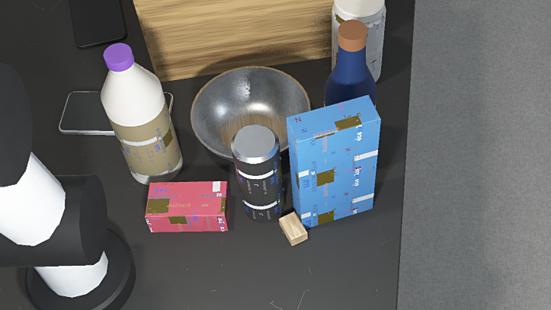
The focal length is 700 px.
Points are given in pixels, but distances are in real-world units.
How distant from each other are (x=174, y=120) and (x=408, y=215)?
0.798 metres

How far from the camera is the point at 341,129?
71.5cm

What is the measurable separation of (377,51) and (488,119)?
91.5cm

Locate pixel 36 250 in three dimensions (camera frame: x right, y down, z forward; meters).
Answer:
(-0.228, 0.091, 0.681)

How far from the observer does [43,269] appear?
2.409 ft

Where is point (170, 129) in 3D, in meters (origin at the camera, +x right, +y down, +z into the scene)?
(-0.127, -0.030, 0.856)

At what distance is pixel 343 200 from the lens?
829 mm

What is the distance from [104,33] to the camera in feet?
3.477

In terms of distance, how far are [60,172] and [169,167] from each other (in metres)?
0.151

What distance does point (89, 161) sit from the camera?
93.6 centimetres

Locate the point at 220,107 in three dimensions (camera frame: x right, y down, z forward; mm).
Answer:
(-74, -65, 952)

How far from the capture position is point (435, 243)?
5.119 ft

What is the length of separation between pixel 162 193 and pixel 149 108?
0.377ft

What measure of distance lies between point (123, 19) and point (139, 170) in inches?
11.98

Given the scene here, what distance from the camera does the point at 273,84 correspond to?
0.952m

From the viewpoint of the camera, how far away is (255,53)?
0.989 meters

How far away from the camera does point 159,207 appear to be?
0.843 m

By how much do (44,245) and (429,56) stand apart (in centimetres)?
140.5
